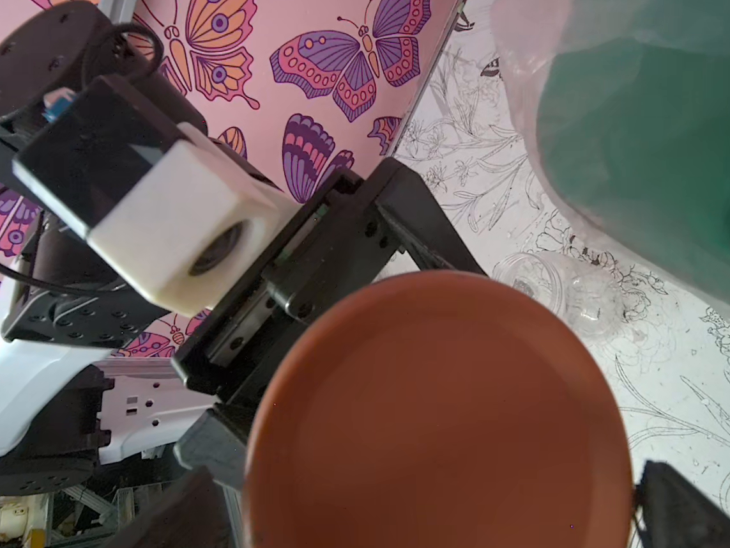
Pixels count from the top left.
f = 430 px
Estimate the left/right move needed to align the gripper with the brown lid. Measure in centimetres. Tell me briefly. 0.1 centimeters to the right, roughly.
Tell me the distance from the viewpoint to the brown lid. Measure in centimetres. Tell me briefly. 8.8 centimeters, roughly.
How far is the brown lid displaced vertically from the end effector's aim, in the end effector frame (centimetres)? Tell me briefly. Moving 1.4 centimeters up aligns it.
